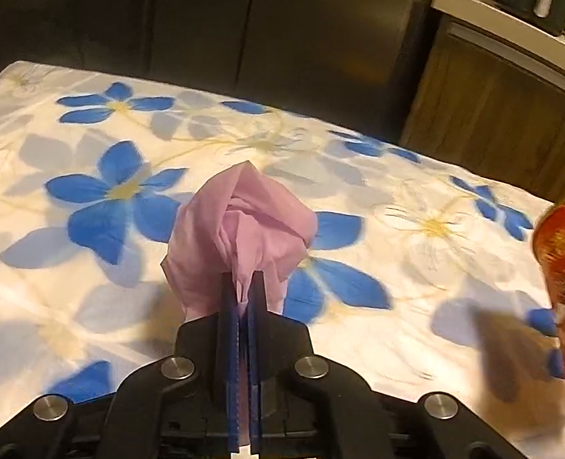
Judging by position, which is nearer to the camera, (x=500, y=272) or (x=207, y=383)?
(x=207, y=383)

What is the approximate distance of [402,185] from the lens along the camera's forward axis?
0.326m

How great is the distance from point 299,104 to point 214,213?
799 millimetres

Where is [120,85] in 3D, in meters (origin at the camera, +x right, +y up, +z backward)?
(-0.156, 0.137, -0.359)

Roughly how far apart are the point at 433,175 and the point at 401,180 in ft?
0.143

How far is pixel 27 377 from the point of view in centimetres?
13.5

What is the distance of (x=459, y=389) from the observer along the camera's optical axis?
0.188 metres

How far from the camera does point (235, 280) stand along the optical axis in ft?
0.368

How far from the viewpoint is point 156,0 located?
974mm

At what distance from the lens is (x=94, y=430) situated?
0.067 meters

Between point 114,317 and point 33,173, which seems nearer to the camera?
point 114,317

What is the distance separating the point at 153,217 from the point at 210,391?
167mm

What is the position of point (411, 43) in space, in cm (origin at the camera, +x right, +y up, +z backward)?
(25.8, 35.1, -71.8)

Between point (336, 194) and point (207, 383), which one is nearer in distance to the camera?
point (207, 383)

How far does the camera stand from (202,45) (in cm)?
94.7

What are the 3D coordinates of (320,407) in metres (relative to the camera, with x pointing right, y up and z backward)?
(0.008, -0.035, -0.076)

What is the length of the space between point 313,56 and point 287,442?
829 millimetres

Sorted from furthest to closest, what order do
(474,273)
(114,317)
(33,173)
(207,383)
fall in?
(474,273)
(33,173)
(114,317)
(207,383)

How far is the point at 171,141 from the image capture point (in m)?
0.299

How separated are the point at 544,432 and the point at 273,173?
0.812ft

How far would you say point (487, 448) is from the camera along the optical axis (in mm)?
60

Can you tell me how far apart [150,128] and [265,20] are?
0.636 meters

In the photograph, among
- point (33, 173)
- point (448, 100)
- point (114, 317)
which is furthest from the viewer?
point (448, 100)
